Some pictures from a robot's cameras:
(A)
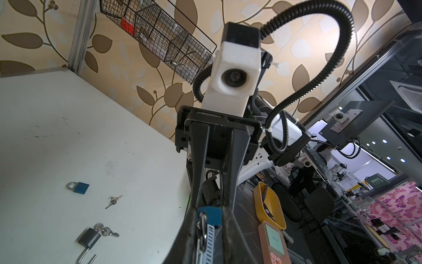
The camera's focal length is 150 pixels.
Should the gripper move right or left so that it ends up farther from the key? right
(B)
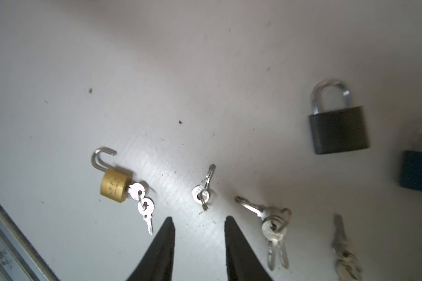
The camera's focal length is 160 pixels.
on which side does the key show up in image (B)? left
